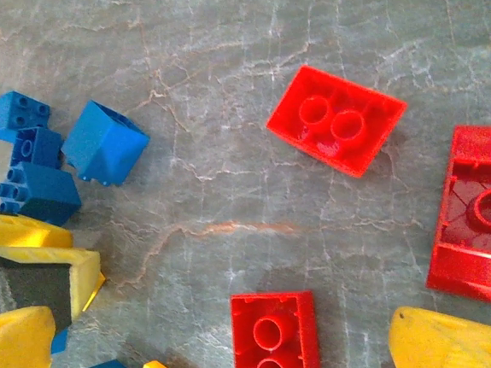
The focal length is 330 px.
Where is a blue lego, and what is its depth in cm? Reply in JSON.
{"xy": [104, 144], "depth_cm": 19.8}
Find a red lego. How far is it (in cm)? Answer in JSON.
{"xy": [336, 119], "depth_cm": 13.7}
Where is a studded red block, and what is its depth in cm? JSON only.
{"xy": [275, 343], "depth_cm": 13.7}
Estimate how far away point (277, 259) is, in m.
0.163
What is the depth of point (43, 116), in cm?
28.1
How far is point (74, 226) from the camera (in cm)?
24.4
